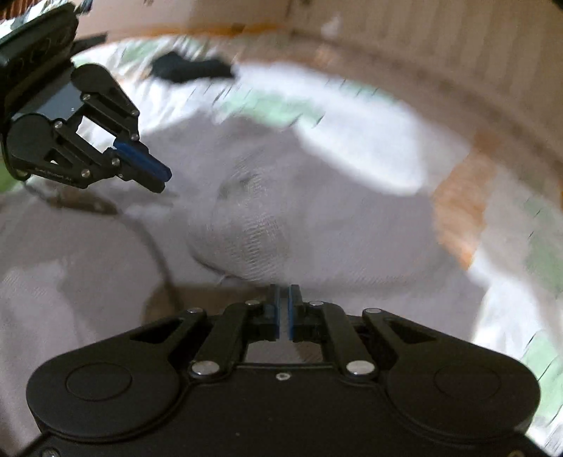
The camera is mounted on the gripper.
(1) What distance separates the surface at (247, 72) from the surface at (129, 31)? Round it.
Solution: About 0.65 m, straight-line.
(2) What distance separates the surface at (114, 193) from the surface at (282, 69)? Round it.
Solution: About 0.85 m, straight-line.
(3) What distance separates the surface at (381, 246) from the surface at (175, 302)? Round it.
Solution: About 0.18 m, straight-line.
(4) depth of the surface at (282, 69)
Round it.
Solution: The camera is 0.85 m from the surface at (282, 69).
